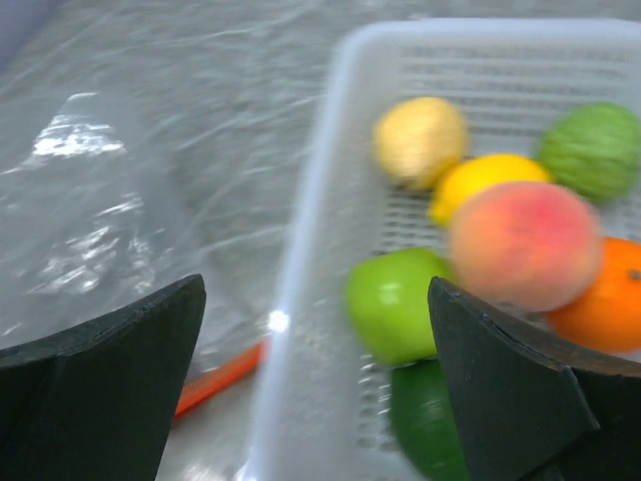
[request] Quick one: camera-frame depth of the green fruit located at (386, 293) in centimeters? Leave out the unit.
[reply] 24.7
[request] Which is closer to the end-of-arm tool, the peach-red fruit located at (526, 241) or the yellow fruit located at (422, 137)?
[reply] peach-red fruit
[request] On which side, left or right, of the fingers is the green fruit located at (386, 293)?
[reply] right
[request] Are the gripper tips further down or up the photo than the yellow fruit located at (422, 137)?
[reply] down
